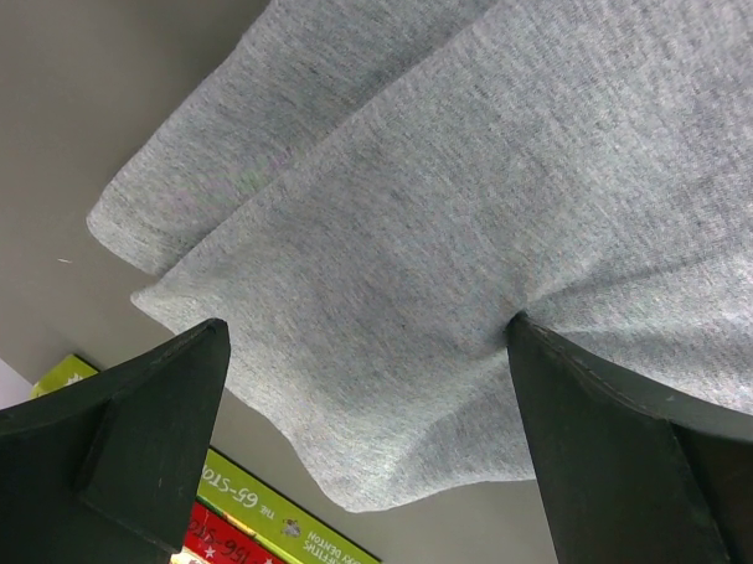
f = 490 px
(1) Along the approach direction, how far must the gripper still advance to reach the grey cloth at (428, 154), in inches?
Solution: Roughly 0.8 in ahead of the tips.
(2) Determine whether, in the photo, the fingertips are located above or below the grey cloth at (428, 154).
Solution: The fingertips appear below the grey cloth at (428, 154) in the photo.
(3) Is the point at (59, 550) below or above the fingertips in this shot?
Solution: In the shot, the point at (59, 550) is below the fingertips.
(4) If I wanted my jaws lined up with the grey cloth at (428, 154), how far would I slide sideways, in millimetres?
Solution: That's 16 mm to the right.
